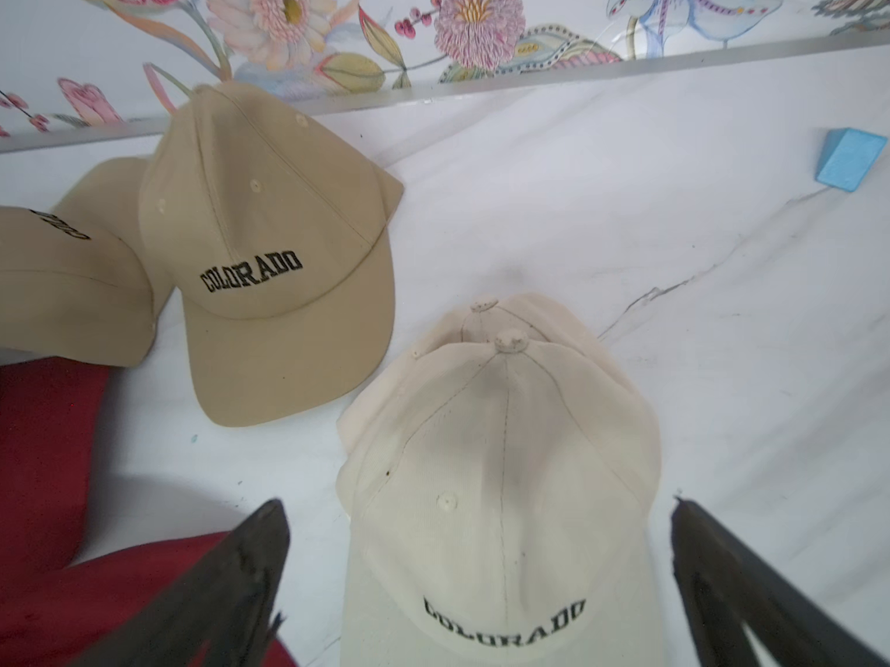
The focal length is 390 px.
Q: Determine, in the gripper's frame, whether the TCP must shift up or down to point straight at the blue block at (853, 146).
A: up
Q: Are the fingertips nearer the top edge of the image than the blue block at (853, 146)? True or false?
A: false
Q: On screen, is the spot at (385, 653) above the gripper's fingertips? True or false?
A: false
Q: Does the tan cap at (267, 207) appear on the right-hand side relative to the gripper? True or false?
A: false
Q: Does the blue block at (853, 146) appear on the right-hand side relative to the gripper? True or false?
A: true
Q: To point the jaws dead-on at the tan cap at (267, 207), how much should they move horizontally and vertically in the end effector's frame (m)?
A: left by 0.147 m and up by 0.023 m
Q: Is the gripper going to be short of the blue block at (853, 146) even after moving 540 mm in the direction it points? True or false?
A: false
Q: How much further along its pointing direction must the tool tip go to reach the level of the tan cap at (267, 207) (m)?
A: about 0.205 m
